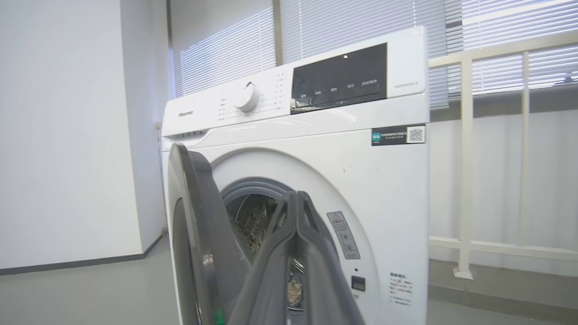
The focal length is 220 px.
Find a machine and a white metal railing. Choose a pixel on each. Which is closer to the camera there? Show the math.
Machine: pixel (312, 127), depth ~ 31.3 cm
White metal railing: pixel (482, 245), depth ~ 86.5 cm
Compare the depths: 31.3 < 86.5
Closer: machine
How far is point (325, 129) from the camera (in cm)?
30.5
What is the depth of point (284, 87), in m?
0.33
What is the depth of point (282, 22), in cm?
130.8
